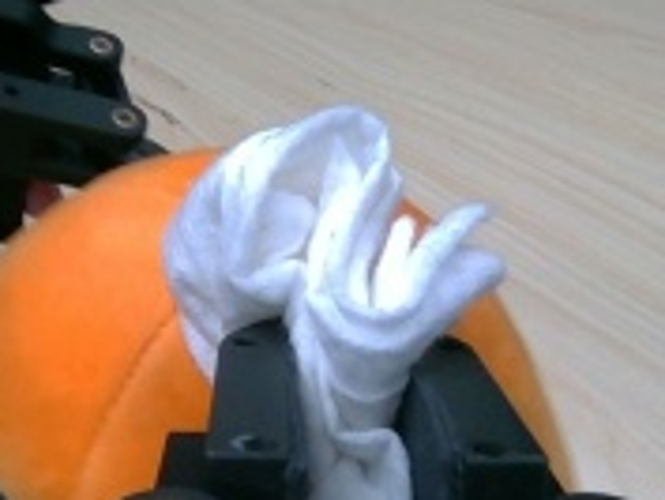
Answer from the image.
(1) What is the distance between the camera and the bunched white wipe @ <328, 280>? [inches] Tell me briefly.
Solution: Around 3.7 in.
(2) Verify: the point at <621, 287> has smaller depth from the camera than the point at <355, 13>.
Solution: yes
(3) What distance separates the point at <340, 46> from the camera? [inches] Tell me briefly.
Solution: Roughly 19.1 in from the viewpoint.
